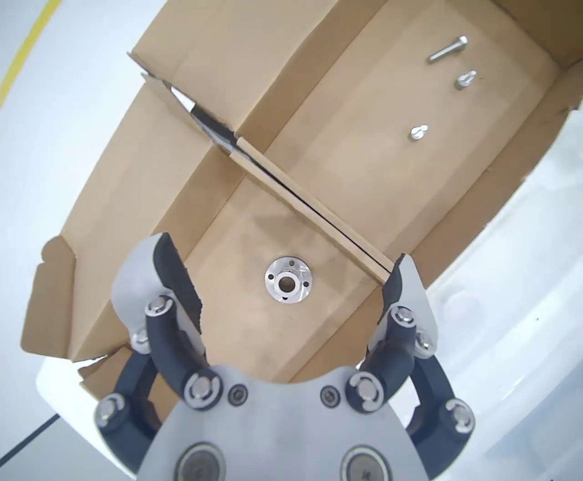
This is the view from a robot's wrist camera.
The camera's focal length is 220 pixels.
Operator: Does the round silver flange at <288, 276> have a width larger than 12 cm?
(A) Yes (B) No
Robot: (B)
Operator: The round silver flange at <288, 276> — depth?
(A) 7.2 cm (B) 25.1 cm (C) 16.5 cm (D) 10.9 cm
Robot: (B)
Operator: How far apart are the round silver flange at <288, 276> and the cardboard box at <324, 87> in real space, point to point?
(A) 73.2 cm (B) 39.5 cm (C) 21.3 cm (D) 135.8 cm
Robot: (C)
